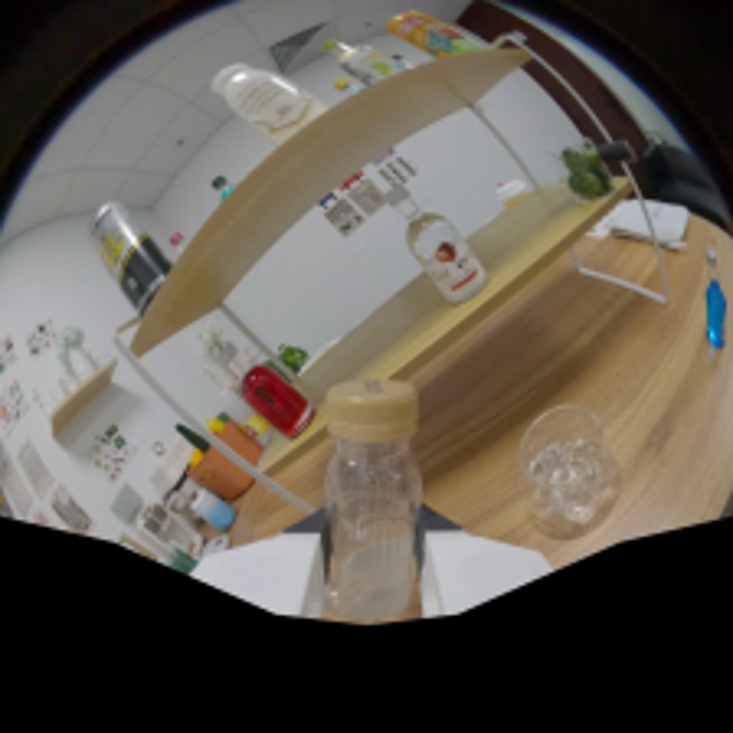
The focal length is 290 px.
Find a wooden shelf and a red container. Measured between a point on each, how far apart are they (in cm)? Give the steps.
Wooden shelf: at (351, 155), depth ≈ 22.2 cm
Red container: at (279, 397), depth ≈ 23.2 cm
Offset in the image plane ≈ 24.1 cm
Depth offset = 23.2 - 22.2 = 1.0 cm
Distance = sqrt(offset in the image plane^2 + depth offset^2) = sqrt(24.1^2 + 1.0^2) = 24.1 cm
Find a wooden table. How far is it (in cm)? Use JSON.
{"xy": [541, 384], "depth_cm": 28.9}
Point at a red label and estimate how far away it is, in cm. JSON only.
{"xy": [446, 263], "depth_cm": 18.5}
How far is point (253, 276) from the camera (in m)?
1.911
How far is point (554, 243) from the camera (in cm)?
16.1
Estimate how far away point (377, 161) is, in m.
1.599
